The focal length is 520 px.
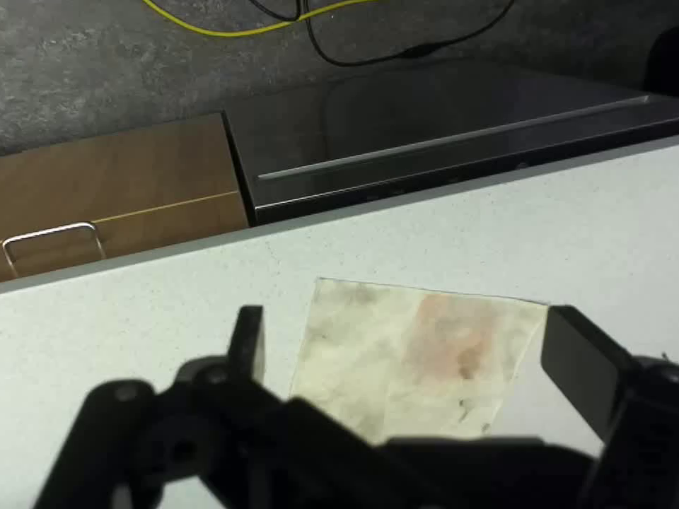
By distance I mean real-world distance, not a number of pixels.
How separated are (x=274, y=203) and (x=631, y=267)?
43.9 cm

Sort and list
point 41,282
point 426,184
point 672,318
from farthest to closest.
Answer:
1. point 672,318
2. point 426,184
3. point 41,282

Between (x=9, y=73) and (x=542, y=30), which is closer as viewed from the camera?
(x=9, y=73)

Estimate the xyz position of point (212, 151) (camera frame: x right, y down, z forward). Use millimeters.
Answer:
(-230, -186, 923)

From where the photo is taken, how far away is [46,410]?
1.802 feet

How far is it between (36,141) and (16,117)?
0.223ft

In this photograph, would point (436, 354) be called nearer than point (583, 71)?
Yes

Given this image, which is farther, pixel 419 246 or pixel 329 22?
pixel 329 22

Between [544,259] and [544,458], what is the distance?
0.56 metres

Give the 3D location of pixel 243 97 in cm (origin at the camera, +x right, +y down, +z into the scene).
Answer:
(-24.7, -40.3, 131.9)

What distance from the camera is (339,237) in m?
0.54

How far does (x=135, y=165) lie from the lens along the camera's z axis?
913 mm

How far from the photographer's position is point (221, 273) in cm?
52.9

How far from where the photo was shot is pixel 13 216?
2.402 ft

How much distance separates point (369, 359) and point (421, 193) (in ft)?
0.67

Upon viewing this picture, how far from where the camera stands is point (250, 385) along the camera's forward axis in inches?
4.38

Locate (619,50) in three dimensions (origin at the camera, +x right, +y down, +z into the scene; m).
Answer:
(0.774, -0.568, 1.509)

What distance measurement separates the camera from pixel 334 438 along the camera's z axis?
88 mm

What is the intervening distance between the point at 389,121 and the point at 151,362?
1.737 ft

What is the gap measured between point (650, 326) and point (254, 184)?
54.6 cm

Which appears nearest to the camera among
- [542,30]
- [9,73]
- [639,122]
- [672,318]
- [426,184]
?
[426,184]

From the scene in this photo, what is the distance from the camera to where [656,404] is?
4.05 inches

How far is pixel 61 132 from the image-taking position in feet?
4.15
